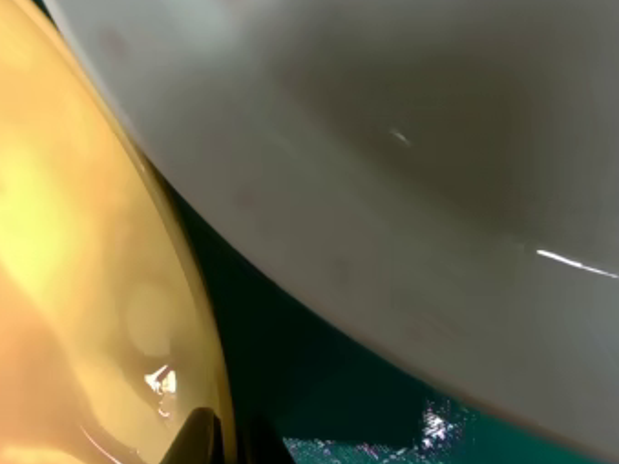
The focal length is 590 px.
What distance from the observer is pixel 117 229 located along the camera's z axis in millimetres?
95

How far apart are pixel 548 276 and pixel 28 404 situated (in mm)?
92

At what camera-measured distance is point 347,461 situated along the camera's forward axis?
0.351 ft

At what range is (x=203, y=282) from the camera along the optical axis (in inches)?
3.84

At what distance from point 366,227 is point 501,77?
0.027 metres

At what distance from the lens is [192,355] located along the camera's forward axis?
9.8 centimetres

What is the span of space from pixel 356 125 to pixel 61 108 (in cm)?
4.7

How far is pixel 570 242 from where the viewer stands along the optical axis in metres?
0.086

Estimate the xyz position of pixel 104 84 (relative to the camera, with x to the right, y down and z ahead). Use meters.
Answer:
(-0.030, -0.021, 0.082)

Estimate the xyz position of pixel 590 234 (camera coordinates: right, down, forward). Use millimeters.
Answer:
(37, 0, 85)

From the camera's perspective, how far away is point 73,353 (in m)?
0.102

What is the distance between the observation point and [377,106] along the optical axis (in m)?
0.084

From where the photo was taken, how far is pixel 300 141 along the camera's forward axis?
85 mm

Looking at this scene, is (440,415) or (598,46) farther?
(440,415)

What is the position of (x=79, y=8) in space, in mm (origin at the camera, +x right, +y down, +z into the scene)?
(-32, -31, 79)

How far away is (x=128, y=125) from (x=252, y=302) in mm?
36

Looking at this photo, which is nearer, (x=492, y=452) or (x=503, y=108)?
(x=503, y=108)

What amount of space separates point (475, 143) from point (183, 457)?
56 mm

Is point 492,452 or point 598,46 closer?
point 598,46

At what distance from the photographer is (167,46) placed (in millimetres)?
81

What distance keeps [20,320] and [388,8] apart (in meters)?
0.081
